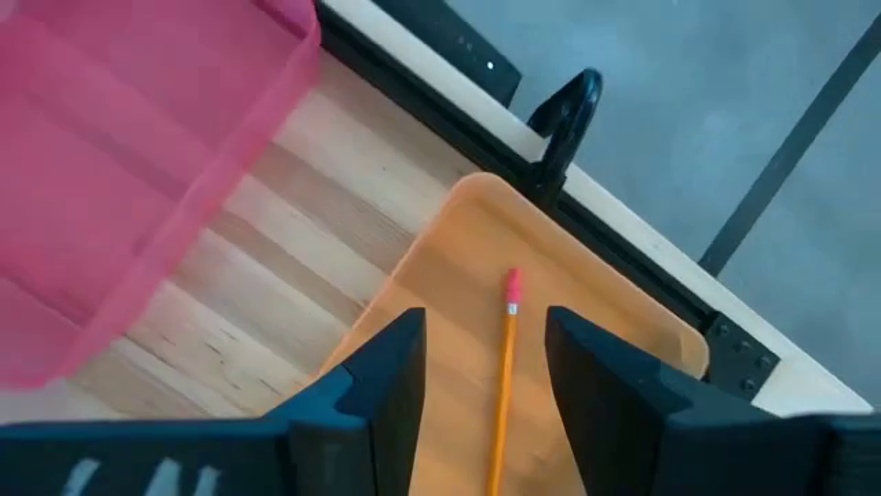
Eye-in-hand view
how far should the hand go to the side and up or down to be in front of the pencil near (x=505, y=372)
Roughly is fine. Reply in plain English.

3 cm to the right and 14 cm down should do it.

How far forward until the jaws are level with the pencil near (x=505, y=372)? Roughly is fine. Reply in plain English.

That'd be 17 cm.

